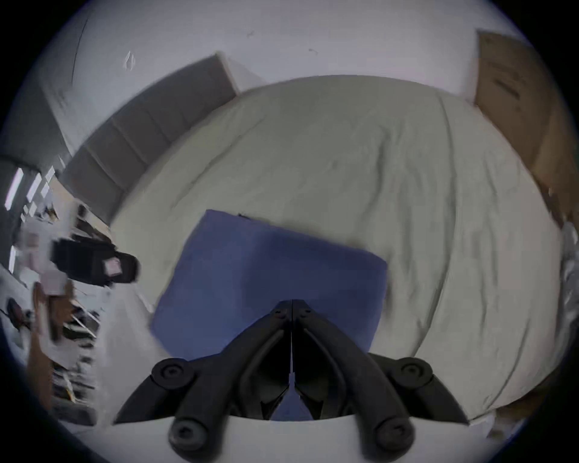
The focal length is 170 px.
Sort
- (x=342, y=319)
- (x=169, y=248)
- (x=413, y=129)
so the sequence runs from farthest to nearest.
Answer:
(x=413, y=129) > (x=169, y=248) > (x=342, y=319)

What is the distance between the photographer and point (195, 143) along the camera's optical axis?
0.446 meters

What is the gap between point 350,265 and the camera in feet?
0.493

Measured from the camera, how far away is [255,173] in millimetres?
282

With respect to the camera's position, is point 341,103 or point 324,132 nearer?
point 324,132

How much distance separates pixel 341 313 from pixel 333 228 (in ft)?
0.329

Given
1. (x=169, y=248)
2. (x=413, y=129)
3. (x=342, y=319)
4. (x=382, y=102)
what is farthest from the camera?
(x=382, y=102)

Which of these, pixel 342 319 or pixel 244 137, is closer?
pixel 342 319

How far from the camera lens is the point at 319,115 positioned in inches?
14.43

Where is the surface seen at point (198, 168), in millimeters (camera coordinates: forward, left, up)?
(344, 211, 147)

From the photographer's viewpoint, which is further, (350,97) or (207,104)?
(207,104)

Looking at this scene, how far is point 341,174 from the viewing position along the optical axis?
0.793ft

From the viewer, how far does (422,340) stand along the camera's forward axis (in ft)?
0.371

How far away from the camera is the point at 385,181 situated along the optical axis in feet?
0.720

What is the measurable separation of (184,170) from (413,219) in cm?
47.5

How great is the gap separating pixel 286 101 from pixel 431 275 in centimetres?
61.8

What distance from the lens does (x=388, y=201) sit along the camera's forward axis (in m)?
0.201

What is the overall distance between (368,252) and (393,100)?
0.572 metres

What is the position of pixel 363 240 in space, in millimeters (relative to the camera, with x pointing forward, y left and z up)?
(182, -83, -9)

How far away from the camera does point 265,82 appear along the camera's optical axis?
83.0 cm

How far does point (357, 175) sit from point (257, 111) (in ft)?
1.434

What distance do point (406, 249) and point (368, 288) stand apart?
7.5cm

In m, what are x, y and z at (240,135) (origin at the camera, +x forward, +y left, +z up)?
(0.383, 0.125, 0.246)
